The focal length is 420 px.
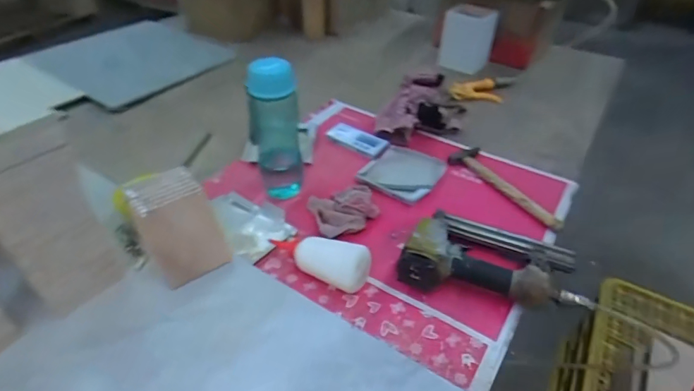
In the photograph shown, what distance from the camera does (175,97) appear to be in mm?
987

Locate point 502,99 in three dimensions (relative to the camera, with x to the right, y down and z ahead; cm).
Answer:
(38.8, -24.0, 106.1)

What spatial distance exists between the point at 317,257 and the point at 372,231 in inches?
4.70

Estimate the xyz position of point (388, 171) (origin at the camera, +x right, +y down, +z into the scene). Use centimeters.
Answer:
(7.8, -4.6, 80.6)

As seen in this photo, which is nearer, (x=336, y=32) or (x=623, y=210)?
(x=336, y=32)

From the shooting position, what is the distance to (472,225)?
668mm

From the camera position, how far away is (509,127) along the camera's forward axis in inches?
42.56

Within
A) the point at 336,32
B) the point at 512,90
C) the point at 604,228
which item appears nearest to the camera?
the point at 512,90

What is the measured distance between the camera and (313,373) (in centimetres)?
48.4

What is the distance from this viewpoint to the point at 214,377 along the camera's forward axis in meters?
0.48

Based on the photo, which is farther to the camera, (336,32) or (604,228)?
(604,228)

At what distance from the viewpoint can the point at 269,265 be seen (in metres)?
0.64

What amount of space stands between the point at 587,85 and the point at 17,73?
1.42 metres

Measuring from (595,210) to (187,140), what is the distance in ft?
5.37

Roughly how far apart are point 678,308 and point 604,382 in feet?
1.17

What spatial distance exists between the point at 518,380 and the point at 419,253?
2.857 feet

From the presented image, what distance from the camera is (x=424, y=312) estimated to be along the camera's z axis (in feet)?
1.86

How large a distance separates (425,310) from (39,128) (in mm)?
491

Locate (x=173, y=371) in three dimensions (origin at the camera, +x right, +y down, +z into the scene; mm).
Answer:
(-198, 201, 486)

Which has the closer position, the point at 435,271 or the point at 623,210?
the point at 435,271

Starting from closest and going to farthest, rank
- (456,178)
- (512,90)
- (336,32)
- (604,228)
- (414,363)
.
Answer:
(414,363) < (456,178) < (512,90) < (336,32) < (604,228)

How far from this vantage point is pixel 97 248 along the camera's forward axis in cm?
51.2

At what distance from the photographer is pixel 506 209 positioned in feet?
2.44
